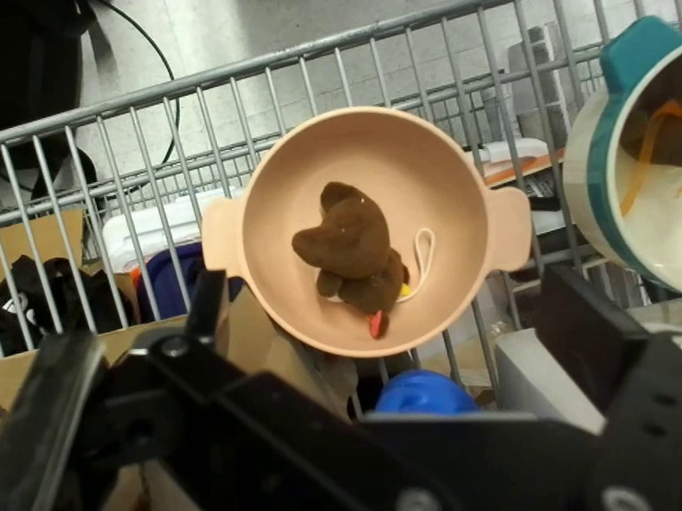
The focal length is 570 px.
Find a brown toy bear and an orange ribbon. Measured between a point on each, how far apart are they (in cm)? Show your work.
Brown toy bear: pixel (342, 246), depth ≈ 26.1 cm
Orange ribbon: pixel (675, 110), depth ≈ 27.4 cm
Difference in the image plane ≈ 17.4 cm
Depth difference = 27.4 − 26.1 = 1.3 cm
Distance = √(difference in the image plane² + depth difference²) = √(17.4² + 1.3²) = 17.4 cm
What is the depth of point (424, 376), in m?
0.298
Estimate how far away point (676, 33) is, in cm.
24.7
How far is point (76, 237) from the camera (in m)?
0.735
